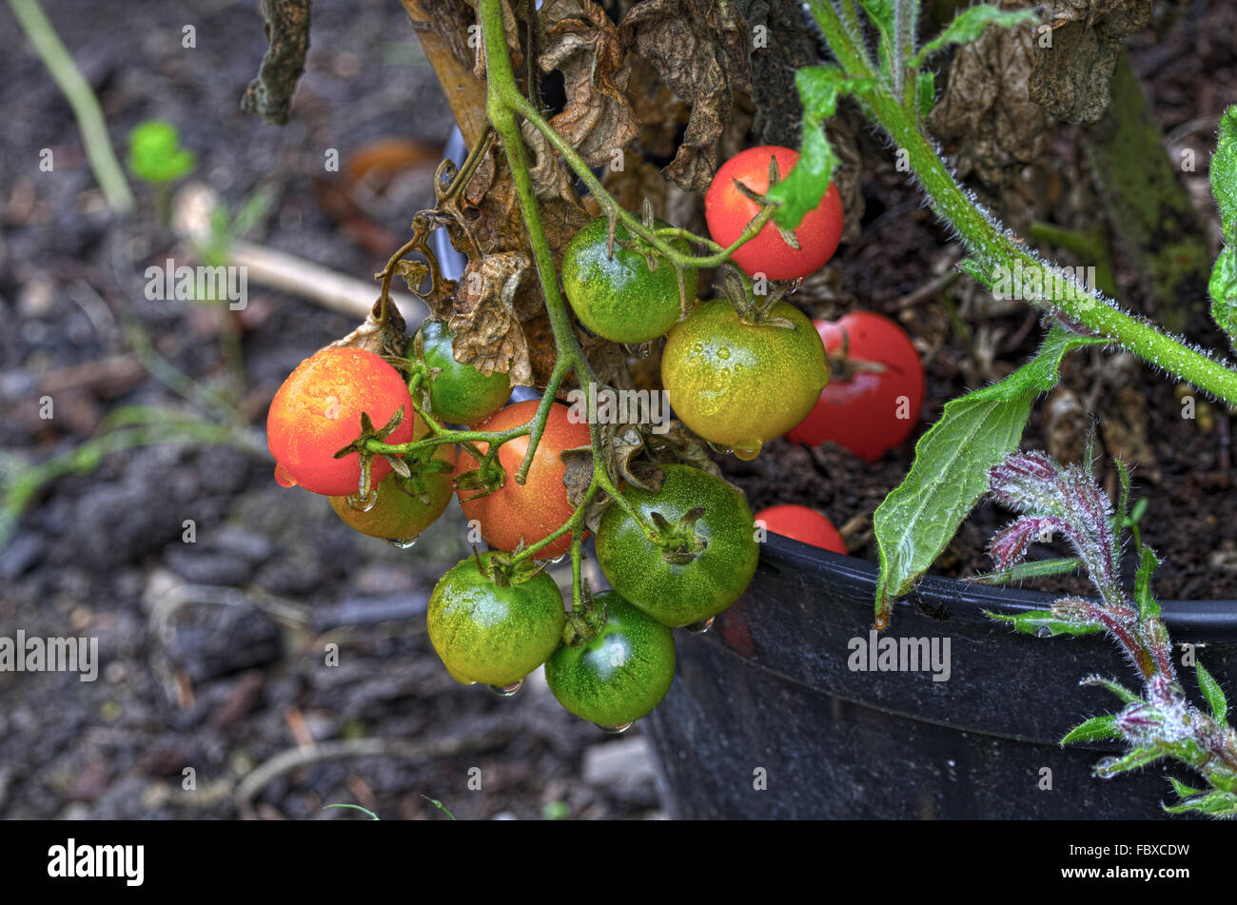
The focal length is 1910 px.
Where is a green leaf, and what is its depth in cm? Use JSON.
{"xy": [959, 467], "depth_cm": 39.9}
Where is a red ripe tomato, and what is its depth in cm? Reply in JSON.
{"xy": [535, 492], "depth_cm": 39.8}
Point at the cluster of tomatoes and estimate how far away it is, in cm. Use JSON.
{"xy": [638, 528], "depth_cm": 39.4}
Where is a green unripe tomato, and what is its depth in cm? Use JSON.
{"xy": [673, 573], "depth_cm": 39.3}
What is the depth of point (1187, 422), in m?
0.535
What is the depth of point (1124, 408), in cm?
53.0
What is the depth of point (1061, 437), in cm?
51.5
